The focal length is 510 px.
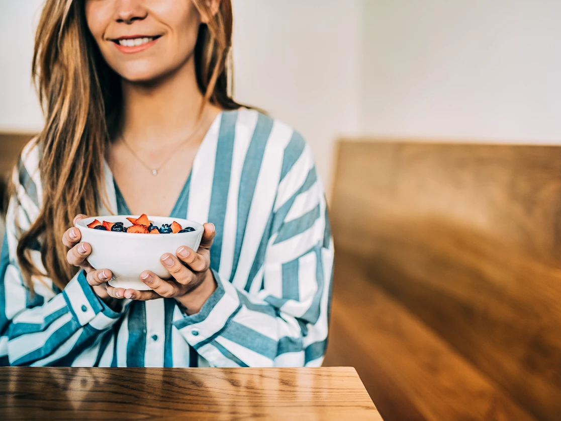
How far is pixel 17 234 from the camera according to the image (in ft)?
2.73

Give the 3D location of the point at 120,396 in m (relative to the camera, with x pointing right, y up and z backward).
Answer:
(-0.14, -0.17, -0.46)

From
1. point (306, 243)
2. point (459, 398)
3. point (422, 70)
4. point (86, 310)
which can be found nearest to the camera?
point (86, 310)

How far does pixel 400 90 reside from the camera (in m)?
1.99

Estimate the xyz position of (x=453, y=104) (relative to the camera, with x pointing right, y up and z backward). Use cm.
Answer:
(54, 33, -159)

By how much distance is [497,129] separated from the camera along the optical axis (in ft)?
4.42

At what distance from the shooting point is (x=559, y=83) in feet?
3.61

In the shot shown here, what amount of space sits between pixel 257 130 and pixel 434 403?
680 mm

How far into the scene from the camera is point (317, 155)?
227cm

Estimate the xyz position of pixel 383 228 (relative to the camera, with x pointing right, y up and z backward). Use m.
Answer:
(0.36, -0.06, -1.79)

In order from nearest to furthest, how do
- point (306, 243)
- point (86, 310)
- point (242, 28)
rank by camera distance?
point (86, 310) < point (306, 243) < point (242, 28)

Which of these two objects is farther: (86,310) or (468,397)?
(468,397)

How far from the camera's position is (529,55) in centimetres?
120

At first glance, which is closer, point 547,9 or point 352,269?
point 547,9

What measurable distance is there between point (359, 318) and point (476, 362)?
15.8 inches

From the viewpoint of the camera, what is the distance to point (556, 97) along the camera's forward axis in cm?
111

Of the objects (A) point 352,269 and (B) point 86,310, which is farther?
(A) point 352,269

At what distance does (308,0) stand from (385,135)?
616mm

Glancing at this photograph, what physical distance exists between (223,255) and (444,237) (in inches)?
32.2

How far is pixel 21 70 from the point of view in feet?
5.73

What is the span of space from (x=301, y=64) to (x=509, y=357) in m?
1.37

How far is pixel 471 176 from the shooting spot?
134 centimetres

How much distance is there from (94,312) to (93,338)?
88mm
